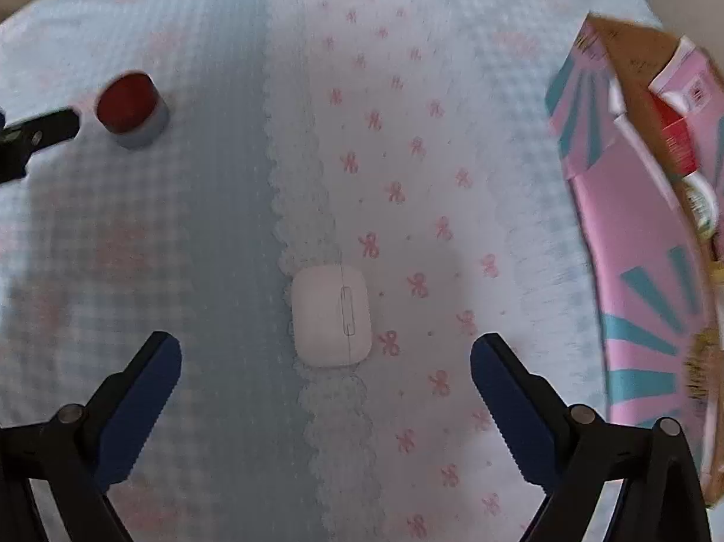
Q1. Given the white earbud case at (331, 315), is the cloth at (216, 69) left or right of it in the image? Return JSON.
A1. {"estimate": "left"}

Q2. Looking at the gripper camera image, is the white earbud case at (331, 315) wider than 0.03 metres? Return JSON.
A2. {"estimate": true}

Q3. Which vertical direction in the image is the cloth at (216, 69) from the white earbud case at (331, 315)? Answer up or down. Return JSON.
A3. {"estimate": "up"}

